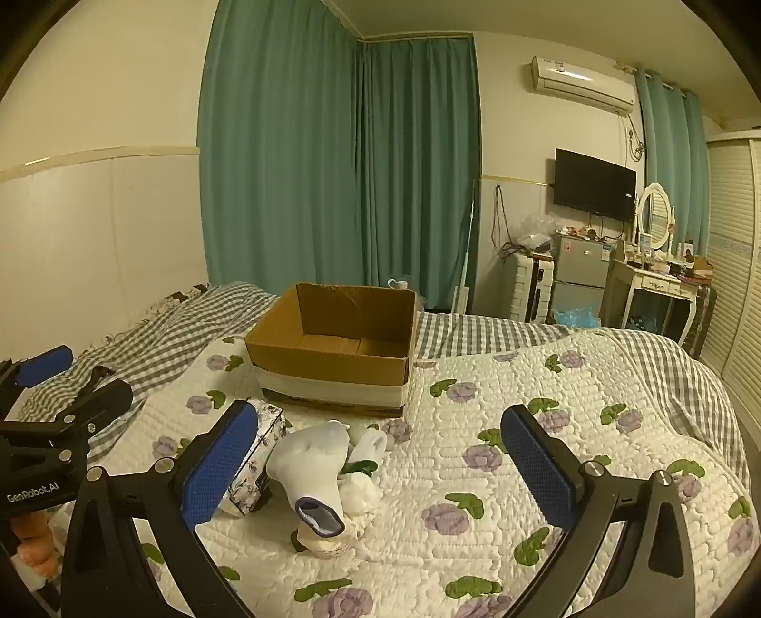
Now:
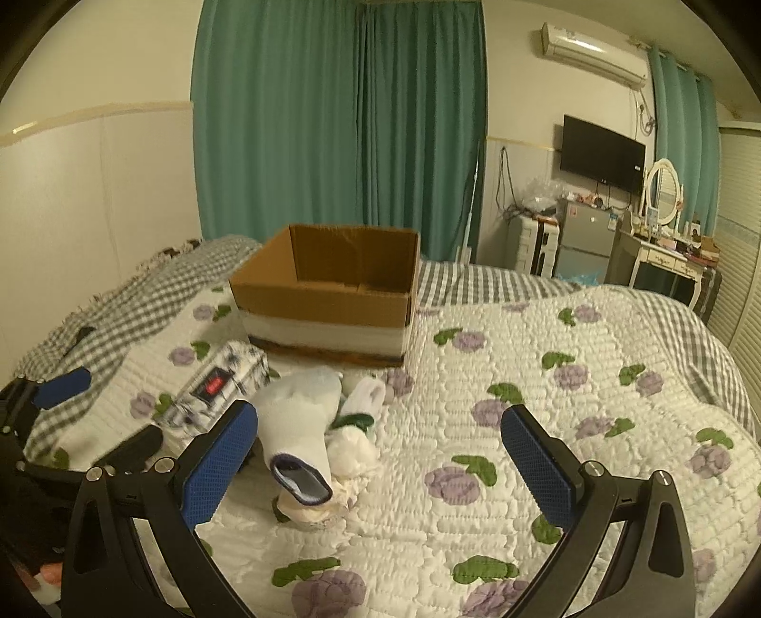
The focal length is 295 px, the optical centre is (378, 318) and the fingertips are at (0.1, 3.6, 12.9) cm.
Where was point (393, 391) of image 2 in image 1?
[394, 439]
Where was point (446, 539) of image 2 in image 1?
[440, 563]
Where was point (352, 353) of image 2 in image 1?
[356, 406]
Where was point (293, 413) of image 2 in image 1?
[310, 463]
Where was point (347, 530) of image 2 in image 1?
[356, 557]
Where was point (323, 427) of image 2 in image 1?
[335, 474]
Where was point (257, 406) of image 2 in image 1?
[278, 458]
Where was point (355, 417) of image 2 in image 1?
[361, 464]
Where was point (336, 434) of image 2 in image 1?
[346, 479]
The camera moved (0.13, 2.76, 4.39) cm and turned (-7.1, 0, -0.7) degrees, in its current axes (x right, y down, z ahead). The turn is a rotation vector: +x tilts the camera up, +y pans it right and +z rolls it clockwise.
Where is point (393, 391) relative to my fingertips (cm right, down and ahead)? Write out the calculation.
Match in image 1: (394, 439)
Lens distortion: small
Corrected for the turn = (394, 439) rotated by (7.1, 0, 0.7) degrees = (392, 398)
Shift in y = 398 - 391 = 7 px, too small to triangulate
Estimated depth ≈ 32.9 cm
Right of the camera = (x - centre x) × depth / focal length = (393 - 378) × 32.9 / 295 = 1.7 cm
Down from the camera = (y - centre y) × depth / focal length = (391 - 318) × 32.9 / 295 = 8.1 cm
Offset = (right, down, depth) - fingertips = (1.7, 8.1, 32.9) - (0.1, 3.6, 12.9) = (1.6, 4.5, 20.0) cm
Would the fingertips close on that exact spot? no
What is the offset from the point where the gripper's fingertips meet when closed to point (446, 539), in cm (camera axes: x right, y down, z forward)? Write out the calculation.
Match in image 1: (440, 563)
Lens distortion: too large to triangulate
Estimated depth ≈ 17.1 cm
Right of the camera ≈ 5.1 cm
Down from the camera ≈ 16.7 cm
Offset = (right, down, depth) - fingertips = (5.1, 16.7, 17.1) - (0.1, 3.6, 12.9) = (5.0, 13.1, 4.2) cm
Would the fingertips close on that exact spot? no
